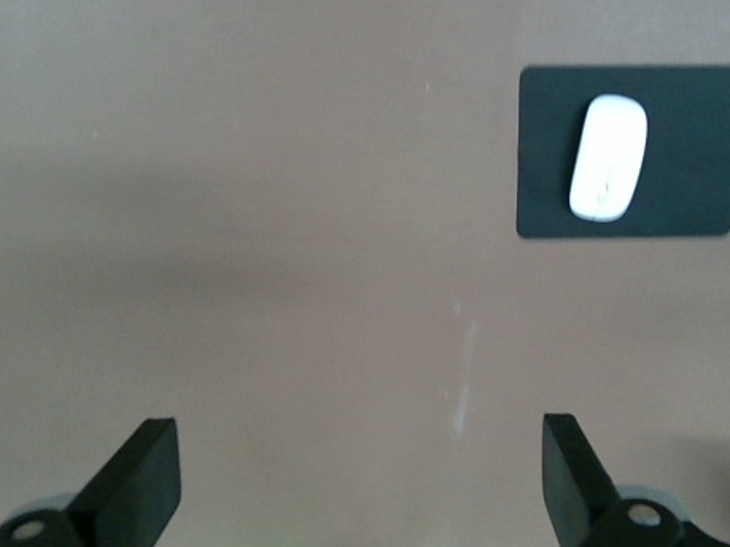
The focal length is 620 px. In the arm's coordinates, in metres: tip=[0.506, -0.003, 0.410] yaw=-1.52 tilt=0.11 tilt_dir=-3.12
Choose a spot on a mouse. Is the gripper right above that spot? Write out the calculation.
Mouse: pixel (608, 158)
Going straight down, the gripper lands at: (393, 171)
Error right in the picture ≈ 0.195 m
Error up in the picture ≈ 0.012 m
Picture right, in the arm's axes = (cos(yaw), sin(yaw)) = (cos(-1.52), sin(-1.52)) = (0.051, -0.999)
Picture up, in the arm's axes = (-sin(yaw), cos(yaw)) = (0.999, 0.051)
Move = error right * picture right + error up * picture up = 0.195 * (0.051, -0.999) + 0.012 * (0.999, 0.051) = (0.022, -0.194) m
Target = tip + move = (0.506, -0.003) + (0.022, -0.194) = (0.528, -0.197) m
Length of the move = sqrt(0.022^2 + (-0.194)^2) = 0.195 m
Lined up (within 0.02 m)? 0.195 >= 0.02, so no
